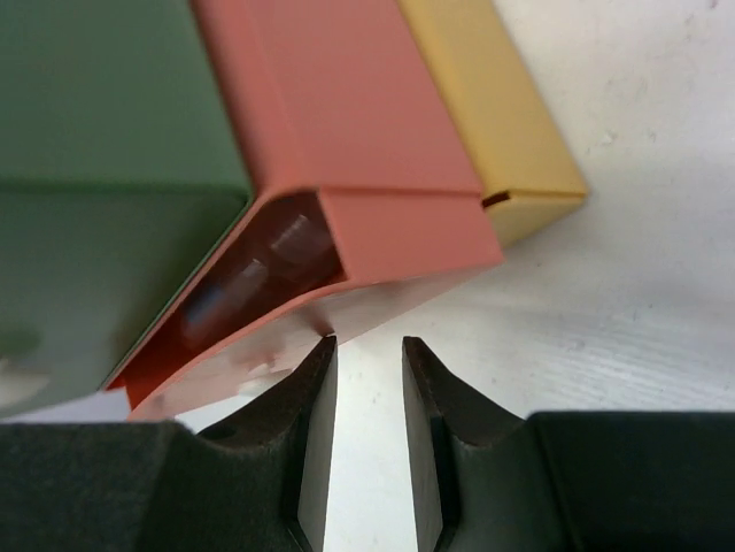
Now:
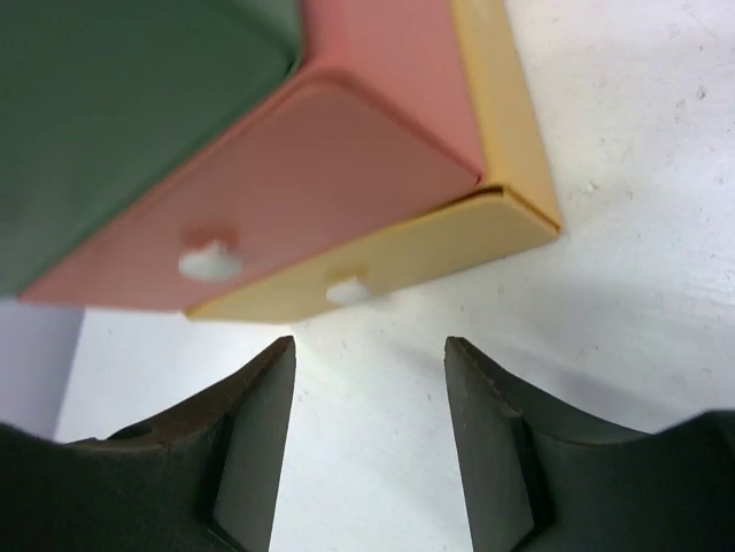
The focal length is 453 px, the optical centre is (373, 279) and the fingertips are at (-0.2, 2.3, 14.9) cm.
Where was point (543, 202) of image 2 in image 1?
[557, 181]
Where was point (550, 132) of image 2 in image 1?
[552, 90]
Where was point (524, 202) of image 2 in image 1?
[534, 194]
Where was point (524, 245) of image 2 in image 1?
[551, 220]
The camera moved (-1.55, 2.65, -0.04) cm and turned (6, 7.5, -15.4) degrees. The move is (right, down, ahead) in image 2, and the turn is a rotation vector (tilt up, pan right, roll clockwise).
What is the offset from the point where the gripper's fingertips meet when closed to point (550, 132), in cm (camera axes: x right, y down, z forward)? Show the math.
Match in image 1: (552, 90)
Lens distortion: small
Corrected for the turn = (552, 90) rotated by (-6, -7.5, 15.4) degrees = (516, 192)
Disparity in y = 192 − 132 = 60 px
Pixels from centre = 192 − 279 = -87 px
Depth = (focal length × move down − pixels from centre × move ahead) / disparity = (453 × 2.65 − (-87) × (-0.04)) / 60 = (1200.45 − 3.48) / 60 = 1196.97 / 60 = 19.9 cm
Right of the camera = (x − centre x) × depth / focal length = (550 − 373) × 19.9 / 453 = 7.8 cm
Down from the camera = (y − centre y) × depth / focal length = (132 − 279) × 19.9 / 453 = -6.5 cm
From the fingertips = (right, down, depth) − fingertips = (7.8, -6.5, 19.9) − (-0.2, 2.3, 14.9) = (8.0, -8.8, 5.0) cm
Would closing now pinch that exact spot? no
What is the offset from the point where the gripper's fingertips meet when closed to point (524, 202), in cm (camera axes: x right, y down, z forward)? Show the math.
Match in image 1: (534, 194)
Lens distortion: small
Corrected for the turn = (534, 194) rotated by (-6, -7.5, 15.4) degrees = (479, 280)
Disparity in y = 280 − 202 = 78 px
Pixels from centre = 280 − 279 = 1 px
Depth = (focal length × move down − pixels from centre × move ahead) / disparity = (453 × 2.65 − 1 × (-0.04)) / 78 = (1200.45 − (-0.04)) / 78 = 1200.49 / 78 = 15.4 cm
Right of the camera = (x − centre x) × depth / focal length = (524 − 373) × 15.4 / 453 = 5.1 cm
Down from the camera = (y − centre y) × depth / focal length = (202 − 279) × 15.4 / 453 = -2.6 cm
From the fingertips = (right, down, depth) − fingertips = (5.1, -2.6, 15.4) − (-0.2, 2.3, 14.9) = (5.3, -4.9, 0.5) cm
Would closing now pinch that exact spot? no
